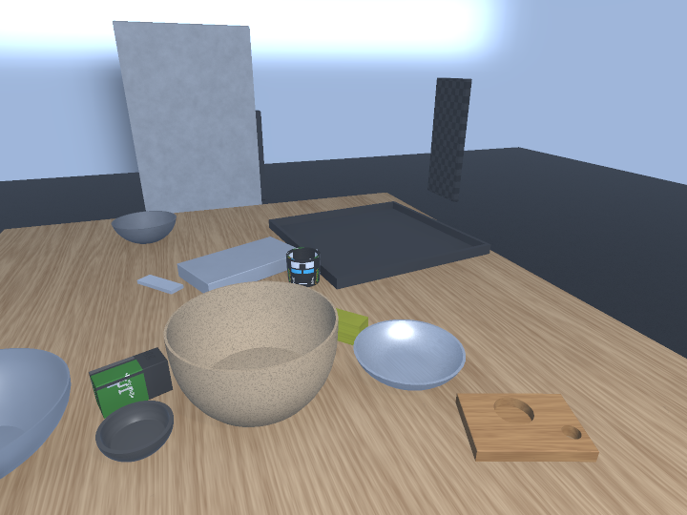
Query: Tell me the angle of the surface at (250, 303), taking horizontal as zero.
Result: 84°
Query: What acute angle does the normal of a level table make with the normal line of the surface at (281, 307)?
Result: 82°
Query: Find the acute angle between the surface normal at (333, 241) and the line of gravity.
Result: 0°
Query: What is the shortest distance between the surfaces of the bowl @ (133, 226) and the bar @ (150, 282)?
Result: 0.13 m
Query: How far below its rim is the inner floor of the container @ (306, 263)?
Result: 0.04 m
